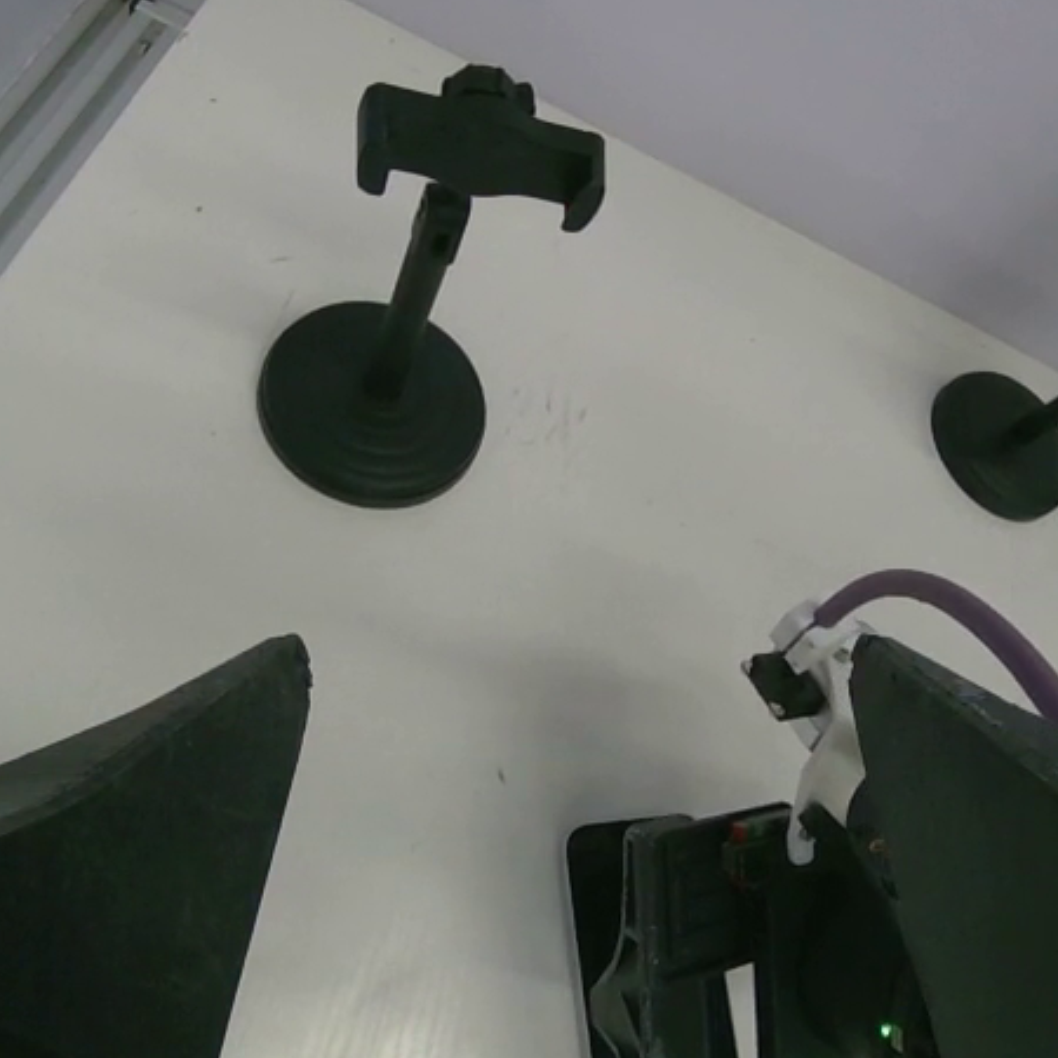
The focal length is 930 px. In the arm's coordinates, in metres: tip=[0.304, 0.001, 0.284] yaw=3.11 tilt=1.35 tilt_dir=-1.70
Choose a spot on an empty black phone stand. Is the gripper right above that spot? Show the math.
Empty black phone stand: pixel (396, 372)
Where the gripper would land: (335, 859)
Offset right in the picture ≈ -0.003 m
Offset up in the picture ≈ 0.212 m
Picture right, in the arm's axes = (cos(yaw), sin(yaw)) = (cos(3.11), sin(3.11)) = (-1.000, 0.032)
Picture up, in the arm's axes = (-sin(yaw), cos(yaw)) = (-0.032, -1.000)
Move = offset right × picture right + offset up × picture up = -0.003 × (-1.000, 0.032) + 0.212 × (-0.032, -1.000) = (-0.004, -0.212) m
Target = tip + move = (0.304, 0.001) + (-0.004, -0.212) = (0.300, -0.211) m
Length of the move = √((-0.004)² + (-0.212)²) = 0.212 m
Lined up (within 0.02 m)? 0.212 ≥ 0.02, so no
